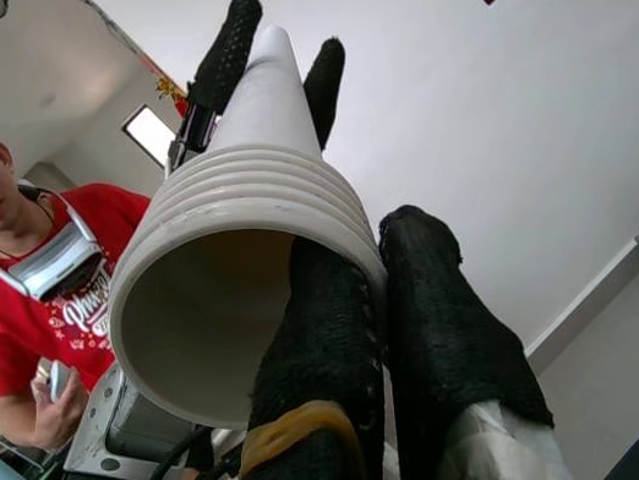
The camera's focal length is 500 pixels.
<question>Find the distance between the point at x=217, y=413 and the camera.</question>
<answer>9.4 cm</answer>
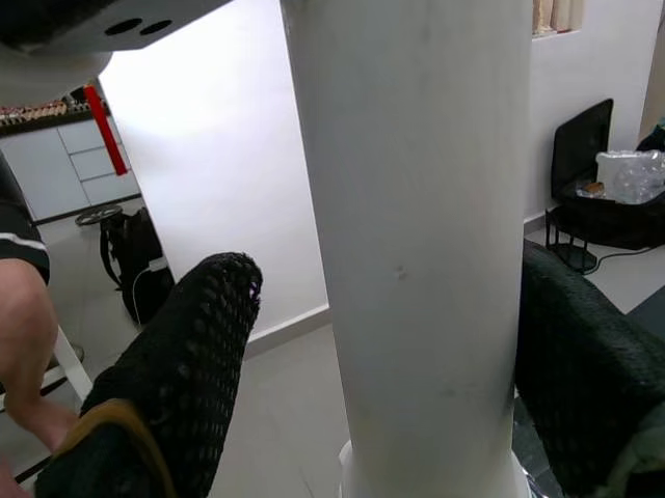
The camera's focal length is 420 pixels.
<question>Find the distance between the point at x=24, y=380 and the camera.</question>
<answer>85.4 cm</answer>
